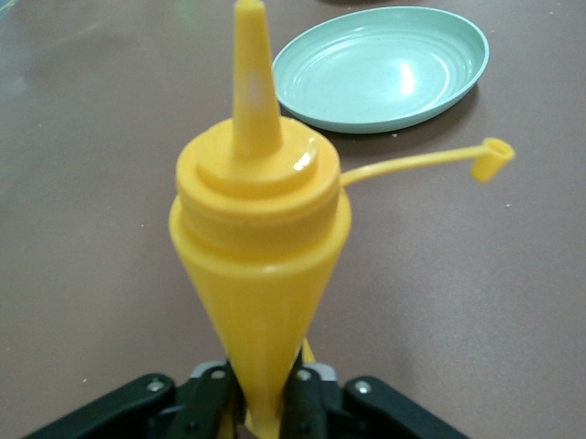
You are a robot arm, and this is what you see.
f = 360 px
Could you work out the distance between pixel <423, 285> and pixel <113, 175>?
A) 15 cm
B) 7 cm
C) 30 cm
D) 4 cm
-> C)
What is the depth value of pixel <113, 175>?
A) 34 cm
B) 89 cm
C) 21 cm
D) 55 cm
-> A)
Which is the more faraway one, pixel <306, 400> or pixel <39, 265>?
A) pixel <39, 265>
B) pixel <306, 400>
-> A)
Is pixel <183, 40> in excess of 39 cm from the lens?
A) No
B) Yes
-> B)
